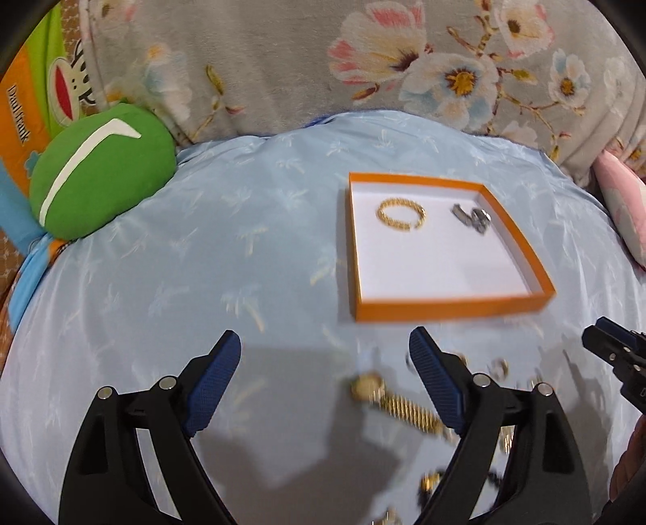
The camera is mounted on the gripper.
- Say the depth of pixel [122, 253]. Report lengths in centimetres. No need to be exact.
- 26 cm.
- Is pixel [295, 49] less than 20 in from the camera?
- Yes.
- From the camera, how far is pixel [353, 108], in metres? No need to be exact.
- 0.42 m.
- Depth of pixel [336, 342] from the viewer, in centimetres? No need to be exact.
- 18 cm.
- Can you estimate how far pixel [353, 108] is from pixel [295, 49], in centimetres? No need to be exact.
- 17 cm.
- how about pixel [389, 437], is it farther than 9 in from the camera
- No.
